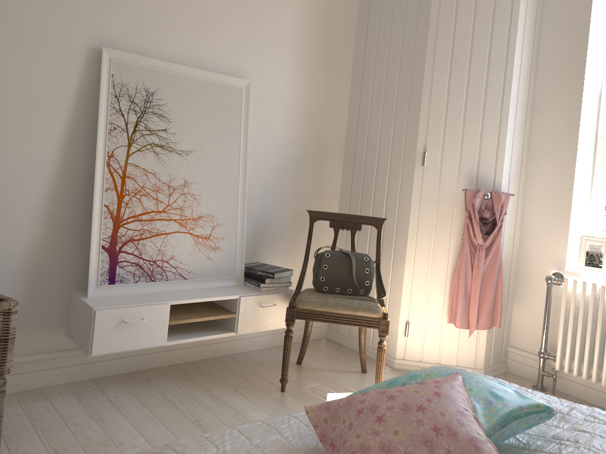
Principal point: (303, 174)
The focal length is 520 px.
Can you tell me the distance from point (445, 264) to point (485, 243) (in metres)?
0.26

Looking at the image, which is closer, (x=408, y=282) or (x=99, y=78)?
(x=99, y=78)

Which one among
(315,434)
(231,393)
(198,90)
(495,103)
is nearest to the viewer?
(315,434)

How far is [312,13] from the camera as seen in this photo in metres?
3.32

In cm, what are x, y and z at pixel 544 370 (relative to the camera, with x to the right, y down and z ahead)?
(139, 113, 301)

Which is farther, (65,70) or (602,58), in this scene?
(602,58)

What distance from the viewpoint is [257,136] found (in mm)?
3111

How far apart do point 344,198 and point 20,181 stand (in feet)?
6.50

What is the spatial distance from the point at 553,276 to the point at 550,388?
26.1 inches

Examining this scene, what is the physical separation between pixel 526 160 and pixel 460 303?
1.00 metres

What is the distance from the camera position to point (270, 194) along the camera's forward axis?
3.20 meters

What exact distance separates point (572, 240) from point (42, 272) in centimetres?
287

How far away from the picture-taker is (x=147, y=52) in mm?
2637

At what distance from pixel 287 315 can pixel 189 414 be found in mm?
644

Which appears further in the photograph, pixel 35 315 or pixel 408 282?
pixel 408 282

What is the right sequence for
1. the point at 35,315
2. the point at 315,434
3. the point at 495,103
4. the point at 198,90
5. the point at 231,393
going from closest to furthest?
1. the point at 315,434
2. the point at 35,315
3. the point at 231,393
4. the point at 198,90
5. the point at 495,103

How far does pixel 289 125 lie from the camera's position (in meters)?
3.26

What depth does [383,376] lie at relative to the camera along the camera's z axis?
2.98 metres

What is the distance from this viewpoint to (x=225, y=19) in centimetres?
292

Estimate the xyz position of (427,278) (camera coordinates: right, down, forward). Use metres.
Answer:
(0.74, 0.62, 3.12)

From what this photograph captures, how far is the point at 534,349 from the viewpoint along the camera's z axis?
3.15m

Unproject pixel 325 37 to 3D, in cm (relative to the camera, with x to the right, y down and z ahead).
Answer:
(15, -89, 341)

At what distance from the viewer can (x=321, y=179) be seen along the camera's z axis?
3469 millimetres
